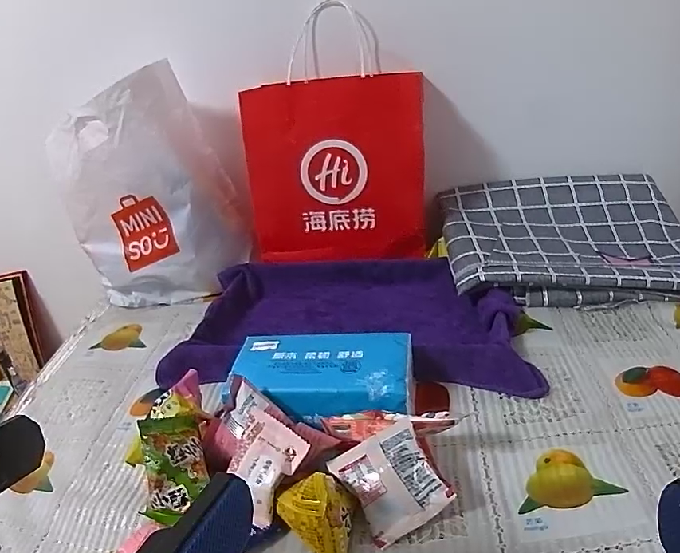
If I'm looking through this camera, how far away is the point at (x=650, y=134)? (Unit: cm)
63.0
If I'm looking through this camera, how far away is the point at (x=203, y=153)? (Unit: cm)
64.5
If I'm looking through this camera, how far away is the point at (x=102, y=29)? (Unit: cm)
65.3
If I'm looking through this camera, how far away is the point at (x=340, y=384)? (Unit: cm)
37.6
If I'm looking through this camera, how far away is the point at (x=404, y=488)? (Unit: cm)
30.1
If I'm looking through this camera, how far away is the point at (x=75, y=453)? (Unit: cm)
41.6
